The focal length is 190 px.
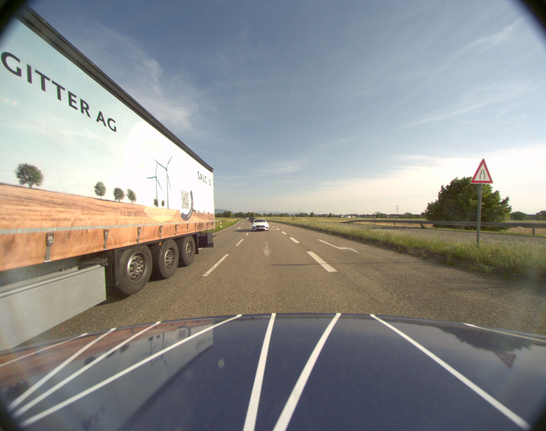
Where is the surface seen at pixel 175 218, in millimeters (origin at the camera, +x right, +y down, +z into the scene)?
(-2793, 37, 5455)

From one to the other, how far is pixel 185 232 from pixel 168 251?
0.91 m

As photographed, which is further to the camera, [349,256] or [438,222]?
[438,222]

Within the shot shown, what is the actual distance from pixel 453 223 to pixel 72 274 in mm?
22789

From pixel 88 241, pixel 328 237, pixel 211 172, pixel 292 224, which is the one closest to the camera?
pixel 88 241

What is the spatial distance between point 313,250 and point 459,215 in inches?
745

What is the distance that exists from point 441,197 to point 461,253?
21.4 m

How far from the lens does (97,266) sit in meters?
3.06

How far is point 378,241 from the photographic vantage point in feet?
31.6

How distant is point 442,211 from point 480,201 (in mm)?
3890

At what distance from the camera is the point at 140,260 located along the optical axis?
396 cm

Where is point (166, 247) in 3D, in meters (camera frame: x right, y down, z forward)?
(-2.82, 0.77, 5.04)

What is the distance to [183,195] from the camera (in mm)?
6004

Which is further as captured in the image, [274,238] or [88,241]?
[274,238]

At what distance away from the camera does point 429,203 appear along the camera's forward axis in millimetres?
21856

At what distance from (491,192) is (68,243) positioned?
29.4 m

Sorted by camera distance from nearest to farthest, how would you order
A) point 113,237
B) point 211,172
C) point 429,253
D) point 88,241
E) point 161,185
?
point 88,241 → point 113,237 → point 161,185 → point 429,253 → point 211,172

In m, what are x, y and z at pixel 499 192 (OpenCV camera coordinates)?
(21.26, -2.39, 18.08)

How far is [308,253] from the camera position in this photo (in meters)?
8.60

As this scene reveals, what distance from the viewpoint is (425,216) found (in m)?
22.3

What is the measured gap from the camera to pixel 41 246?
86.8 inches

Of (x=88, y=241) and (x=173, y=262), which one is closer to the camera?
(x=88, y=241)

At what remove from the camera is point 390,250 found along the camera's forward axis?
837 centimetres
